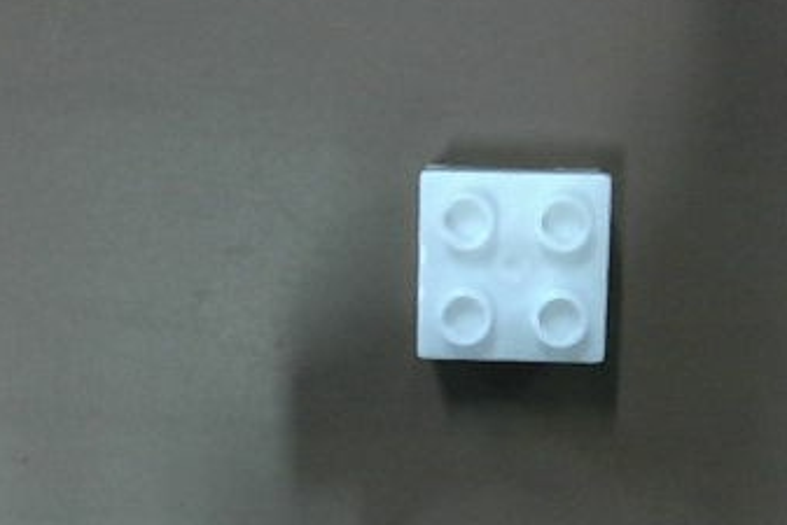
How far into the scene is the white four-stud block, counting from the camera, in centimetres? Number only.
17.6
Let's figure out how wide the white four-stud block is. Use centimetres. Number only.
3.1
